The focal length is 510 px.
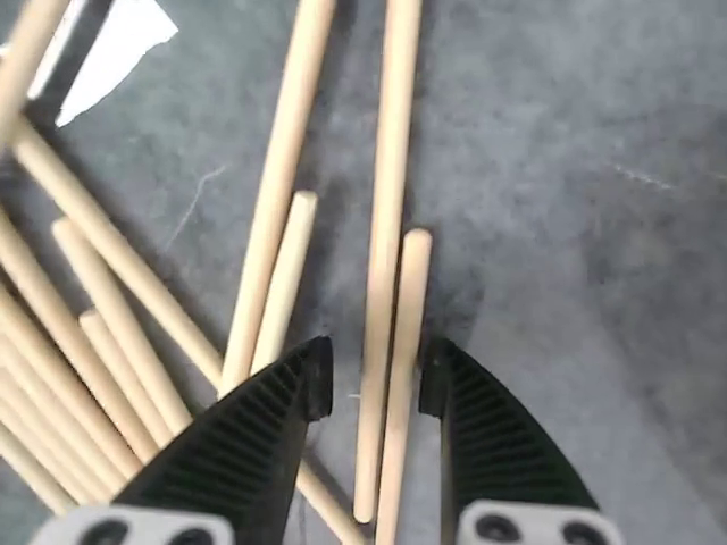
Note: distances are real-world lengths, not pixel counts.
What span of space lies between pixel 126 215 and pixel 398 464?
0.092 metres

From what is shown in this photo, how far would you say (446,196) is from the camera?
11.0cm

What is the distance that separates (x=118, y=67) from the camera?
99 mm

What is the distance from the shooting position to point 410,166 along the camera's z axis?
0.351 ft

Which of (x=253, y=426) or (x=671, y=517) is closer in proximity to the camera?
(x=253, y=426)

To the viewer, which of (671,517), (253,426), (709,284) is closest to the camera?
(253,426)

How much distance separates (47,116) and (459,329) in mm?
100

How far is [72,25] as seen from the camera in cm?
9.6

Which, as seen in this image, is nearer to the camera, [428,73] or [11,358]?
[428,73]

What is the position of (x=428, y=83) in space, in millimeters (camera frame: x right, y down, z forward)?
(10, -37, 100)

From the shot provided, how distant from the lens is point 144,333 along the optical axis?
12.6 centimetres

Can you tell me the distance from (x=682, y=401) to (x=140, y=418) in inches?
5.53

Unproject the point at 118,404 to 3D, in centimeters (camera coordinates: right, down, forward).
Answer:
(-6.5, 3.4, 13.1)

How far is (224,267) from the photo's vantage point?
0.383 ft

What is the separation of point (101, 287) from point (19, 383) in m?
0.037

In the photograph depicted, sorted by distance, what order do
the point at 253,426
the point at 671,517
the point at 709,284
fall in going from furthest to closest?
1. the point at 671,517
2. the point at 709,284
3. the point at 253,426

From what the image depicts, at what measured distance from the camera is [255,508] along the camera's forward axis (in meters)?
0.080

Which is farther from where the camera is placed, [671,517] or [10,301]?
[671,517]

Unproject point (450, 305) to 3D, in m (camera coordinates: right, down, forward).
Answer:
(0.018, 0.008, 0.121)

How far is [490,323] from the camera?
12.3 centimetres

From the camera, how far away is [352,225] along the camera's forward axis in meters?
0.113

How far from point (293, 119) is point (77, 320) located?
0.073 meters
